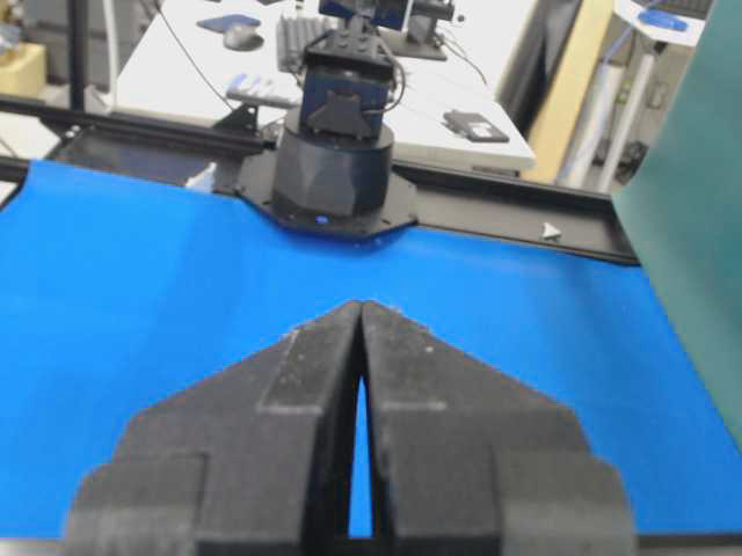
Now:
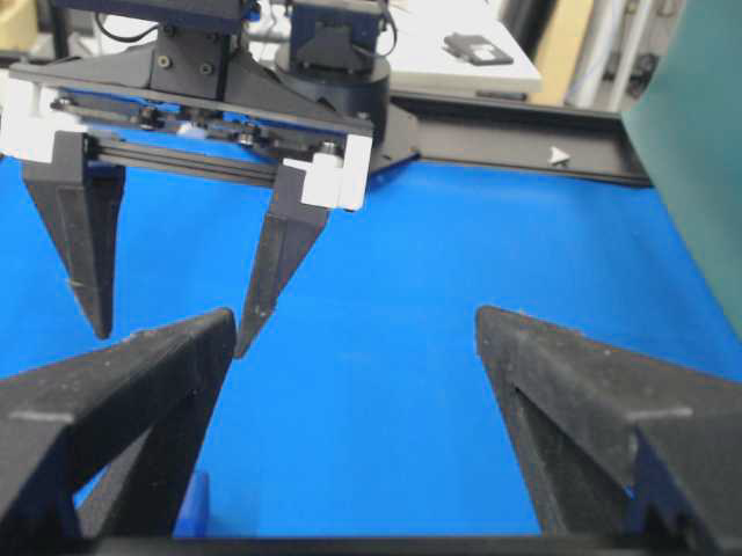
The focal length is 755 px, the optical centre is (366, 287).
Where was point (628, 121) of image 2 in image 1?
[619, 203]
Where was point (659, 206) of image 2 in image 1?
[646, 286]
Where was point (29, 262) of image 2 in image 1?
[33, 299]
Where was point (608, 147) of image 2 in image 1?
[598, 226]
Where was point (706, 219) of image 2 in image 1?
[690, 300]
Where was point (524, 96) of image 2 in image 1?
[517, 173]
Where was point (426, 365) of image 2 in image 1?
hidden
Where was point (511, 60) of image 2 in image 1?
[507, 139]
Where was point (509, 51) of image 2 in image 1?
[505, 130]
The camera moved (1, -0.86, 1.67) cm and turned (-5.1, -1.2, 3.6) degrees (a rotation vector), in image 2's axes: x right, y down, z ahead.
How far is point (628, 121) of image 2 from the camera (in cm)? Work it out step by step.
Same point in image 1: (619, 203)
Lens distortion: small
With the camera's turn undone = (619, 203) rotated by (5.1, 1.2, -3.6) degrees = (633, 117)
Parallax in x = 633 - 628 = 5 px, too small to triangulate
Depth ≈ 89.4 cm
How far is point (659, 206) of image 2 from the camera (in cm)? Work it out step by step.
Same point in image 1: (646, 286)
Lens distortion: small
With the camera's turn undone = (646, 286) rotated by (5.1, 1.2, -3.6) degrees = (663, 200)
Parallax in y = 200 - 206 = -6 px, too small to triangulate
Depth ≈ 76.6 cm
